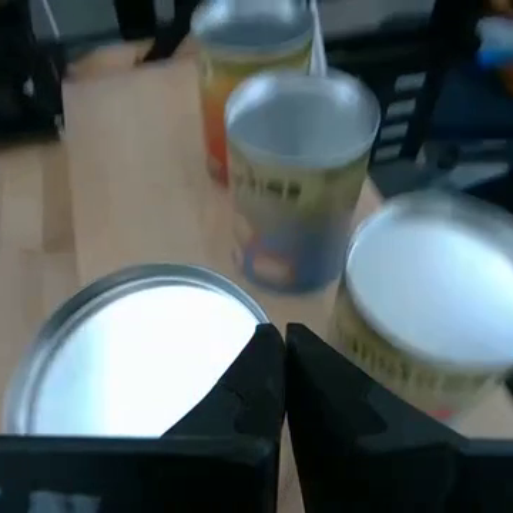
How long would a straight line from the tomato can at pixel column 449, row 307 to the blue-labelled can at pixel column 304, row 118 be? Roughly 10.9 cm.
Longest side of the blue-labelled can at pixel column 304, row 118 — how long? Roughly 11.5 cm.
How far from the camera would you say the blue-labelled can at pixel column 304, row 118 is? Roughly 21.3 cm.
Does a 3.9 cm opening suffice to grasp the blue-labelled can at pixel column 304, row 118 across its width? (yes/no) No.
